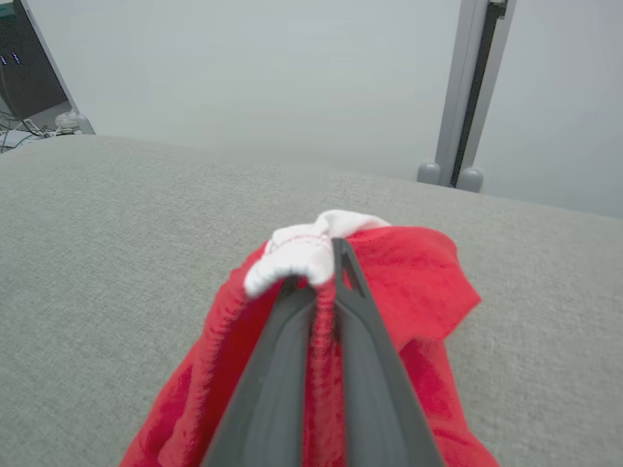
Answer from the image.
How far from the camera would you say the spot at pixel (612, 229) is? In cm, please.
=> 25.1 cm
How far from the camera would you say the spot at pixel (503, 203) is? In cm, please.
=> 28.8 cm
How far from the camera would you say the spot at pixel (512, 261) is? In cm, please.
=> 21.9 cm
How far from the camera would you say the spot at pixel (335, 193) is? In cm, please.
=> 30.8 cm
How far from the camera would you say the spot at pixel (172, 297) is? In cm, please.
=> 21.1 cm
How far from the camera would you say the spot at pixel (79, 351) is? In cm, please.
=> 18.7 cm
